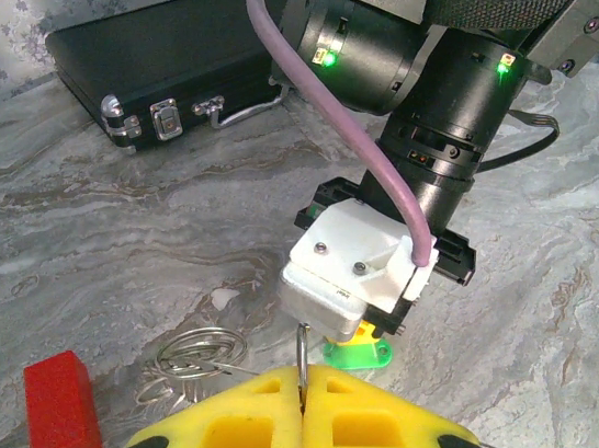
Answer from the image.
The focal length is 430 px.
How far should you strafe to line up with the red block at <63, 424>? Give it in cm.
13.4 to the left
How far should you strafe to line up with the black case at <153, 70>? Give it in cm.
14.8 to the left
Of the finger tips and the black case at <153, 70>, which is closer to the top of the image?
the black case at <153, 70>
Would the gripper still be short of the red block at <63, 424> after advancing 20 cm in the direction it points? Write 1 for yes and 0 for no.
0
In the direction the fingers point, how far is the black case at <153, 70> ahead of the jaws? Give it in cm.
38.9
